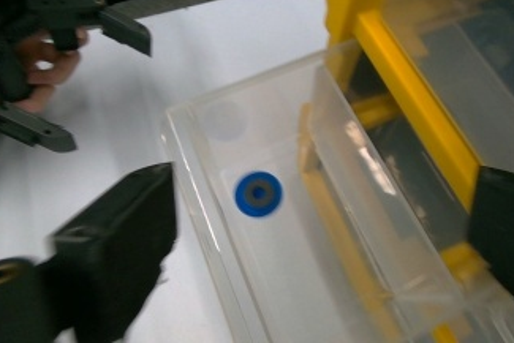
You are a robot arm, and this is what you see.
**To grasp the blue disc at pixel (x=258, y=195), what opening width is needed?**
around 2.8 cm

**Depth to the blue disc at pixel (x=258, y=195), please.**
around 20.4 cm

